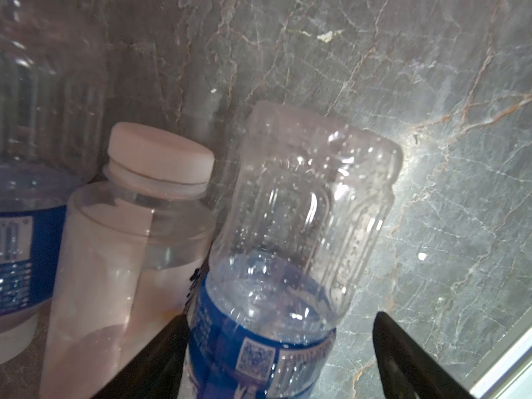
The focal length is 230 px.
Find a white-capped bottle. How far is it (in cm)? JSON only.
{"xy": [137, 224], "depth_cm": 8.1}
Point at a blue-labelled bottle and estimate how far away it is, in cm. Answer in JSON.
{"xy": [295, 224], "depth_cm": 13.3}
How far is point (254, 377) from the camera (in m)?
0.077
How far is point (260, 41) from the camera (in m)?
0.113
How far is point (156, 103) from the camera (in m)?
0.121
